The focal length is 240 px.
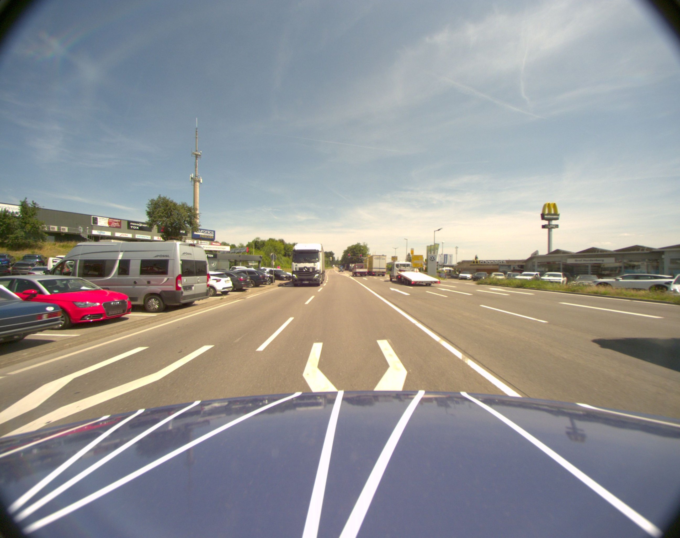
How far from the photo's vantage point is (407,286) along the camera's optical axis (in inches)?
778

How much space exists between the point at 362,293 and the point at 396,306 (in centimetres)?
517

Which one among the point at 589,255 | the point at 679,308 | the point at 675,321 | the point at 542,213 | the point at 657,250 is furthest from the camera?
the point at 542,213

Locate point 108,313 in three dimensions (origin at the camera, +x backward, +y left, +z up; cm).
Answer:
(-690, 672, -120)

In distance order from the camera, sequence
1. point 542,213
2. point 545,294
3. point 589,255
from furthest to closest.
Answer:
point 542,213 → point 589,255 → point 545,294

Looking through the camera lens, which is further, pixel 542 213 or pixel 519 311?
pixel 542 213

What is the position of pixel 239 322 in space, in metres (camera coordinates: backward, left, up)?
(-7.61, 3.23, -1.62)

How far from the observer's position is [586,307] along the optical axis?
9.33 meters

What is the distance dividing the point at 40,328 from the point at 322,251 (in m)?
19.6

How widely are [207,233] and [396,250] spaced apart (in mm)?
60586

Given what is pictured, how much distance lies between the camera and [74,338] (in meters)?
6.21

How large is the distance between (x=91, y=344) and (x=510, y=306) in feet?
43.8

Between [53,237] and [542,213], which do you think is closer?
[542,213]

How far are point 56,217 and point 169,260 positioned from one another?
69.2 m

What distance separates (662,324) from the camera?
6.50 meters

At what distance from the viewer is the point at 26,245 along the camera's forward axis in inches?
1658

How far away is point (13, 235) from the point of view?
40.7 meters

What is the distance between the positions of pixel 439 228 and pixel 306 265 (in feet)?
94.9

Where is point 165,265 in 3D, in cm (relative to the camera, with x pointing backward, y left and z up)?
(-885, 653, 21)

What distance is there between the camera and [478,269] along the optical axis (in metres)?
52.7

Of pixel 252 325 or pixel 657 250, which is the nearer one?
pixel 252 325

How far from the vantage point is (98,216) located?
55.8 m

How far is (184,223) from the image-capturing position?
53060mm
